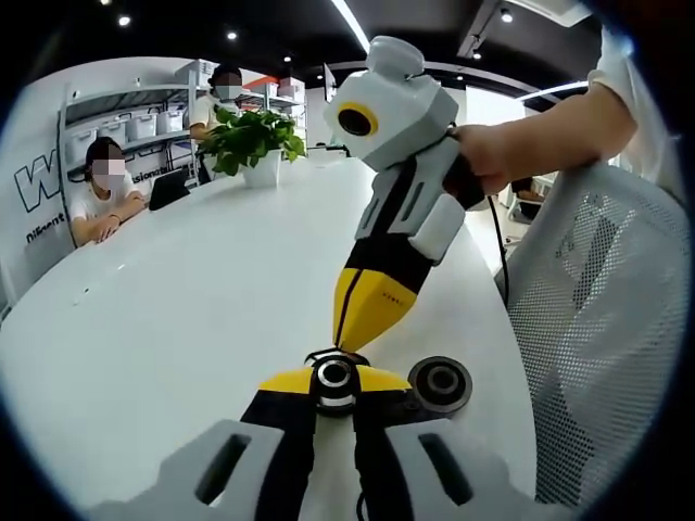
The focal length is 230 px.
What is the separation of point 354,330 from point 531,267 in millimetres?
209

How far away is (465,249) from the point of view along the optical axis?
11.63 inches

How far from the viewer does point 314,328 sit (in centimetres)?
17.9

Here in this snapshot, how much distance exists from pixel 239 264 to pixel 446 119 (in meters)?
0.269

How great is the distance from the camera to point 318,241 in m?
0.321

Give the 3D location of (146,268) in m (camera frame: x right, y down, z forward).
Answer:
(-0.316, 0.008, 0.268)

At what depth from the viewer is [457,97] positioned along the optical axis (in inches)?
157.93

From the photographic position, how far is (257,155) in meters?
0.638

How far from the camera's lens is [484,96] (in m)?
3.694

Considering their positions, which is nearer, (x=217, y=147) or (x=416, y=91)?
(x=416, y=91)

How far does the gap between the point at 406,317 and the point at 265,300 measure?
0.131m

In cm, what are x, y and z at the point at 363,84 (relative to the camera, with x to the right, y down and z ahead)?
(1.2, -10.2, 10.1)

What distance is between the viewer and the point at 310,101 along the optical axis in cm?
473.9

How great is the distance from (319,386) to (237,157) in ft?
2.425

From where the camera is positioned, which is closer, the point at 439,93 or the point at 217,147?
the point at 439,93

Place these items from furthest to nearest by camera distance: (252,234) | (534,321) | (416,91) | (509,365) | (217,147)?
(217,147) → (252,234) → (534,321) → (509,365) → (416,91)

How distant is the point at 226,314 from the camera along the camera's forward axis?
192mm

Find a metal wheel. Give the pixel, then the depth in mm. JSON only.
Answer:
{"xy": [335, 372], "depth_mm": 126}
